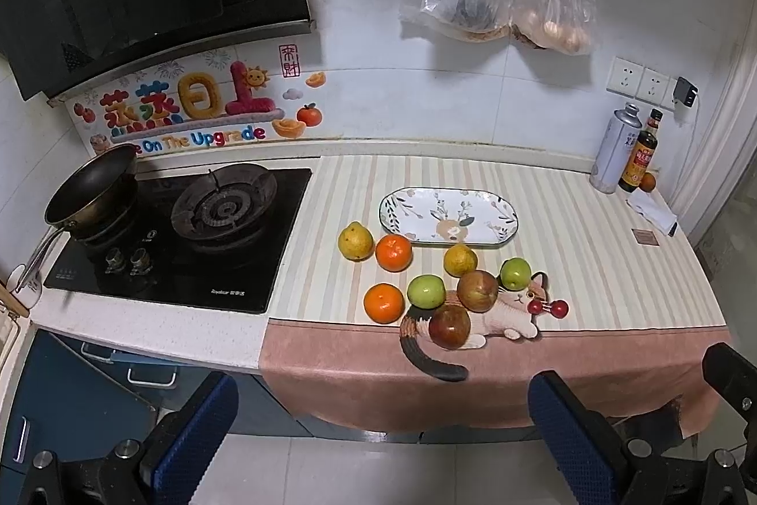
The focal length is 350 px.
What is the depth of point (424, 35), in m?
0.604
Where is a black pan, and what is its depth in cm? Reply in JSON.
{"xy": [93, 209], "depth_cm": 60.2}
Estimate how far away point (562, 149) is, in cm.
79.0
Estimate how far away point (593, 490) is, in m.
0.062
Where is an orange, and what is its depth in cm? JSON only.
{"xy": [384, 303], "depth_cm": 54.2}
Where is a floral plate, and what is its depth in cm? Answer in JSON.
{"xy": [423, 215], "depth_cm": 70.4}
